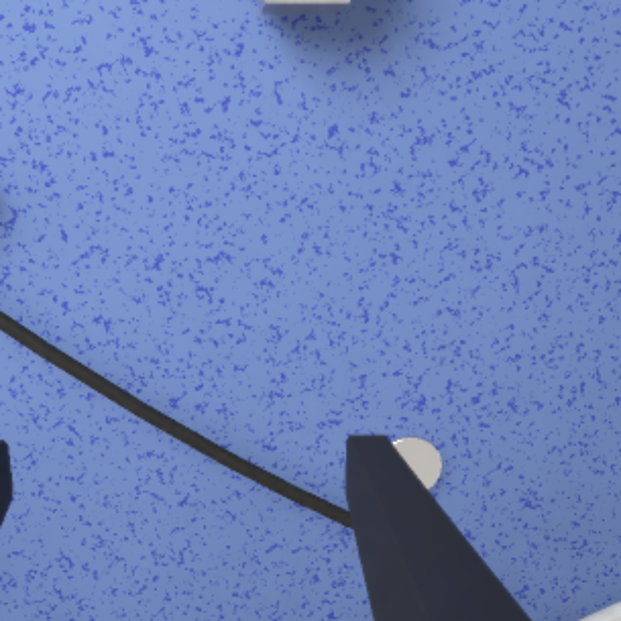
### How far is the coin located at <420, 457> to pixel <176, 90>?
0.122 meters

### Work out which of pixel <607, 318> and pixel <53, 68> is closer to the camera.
pixel <53, 68>

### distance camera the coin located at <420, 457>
0.199 meters

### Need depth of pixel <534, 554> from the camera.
0.217 meters

